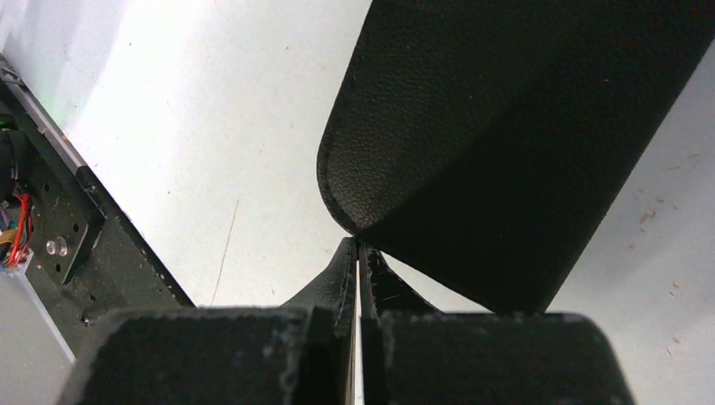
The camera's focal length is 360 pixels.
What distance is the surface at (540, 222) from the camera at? Looks like 11.0 centimetres.
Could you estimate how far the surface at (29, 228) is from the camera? Somewhere near 26.6 centimetres.
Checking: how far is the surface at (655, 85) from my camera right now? Estimated at 10.1 centimetres.
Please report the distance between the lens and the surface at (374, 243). The surface at (374, 243) sits about 12.9 centimetres away.
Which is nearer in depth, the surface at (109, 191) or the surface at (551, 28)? The surface at (551, 28) is closest.
